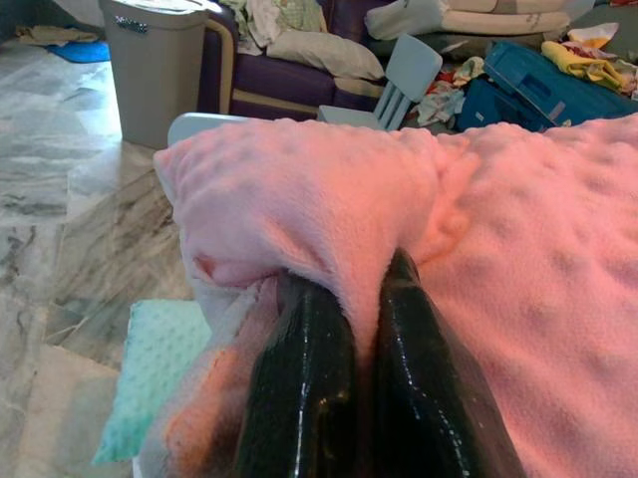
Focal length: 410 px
Question: Estimate the distance that separates point [508, 92] and point [197, 412]. I need it in millimeters. Leave out the unit.
Answer: 1371

Question: Estimate the distance that separates point [57, 447] and point [582, 349]. I need it in millimeters. Leave out the unit.
Answer: 1024

Question: Estimate the distance that separates point [370, 158] and point [69, 310]. I need it in millimeters. Leave out the unit.
Answer: 1182

Question: Guess how far point [508, 92] is from the lens. I need it in millimeters. Leave out the unit.
Answer: 1219

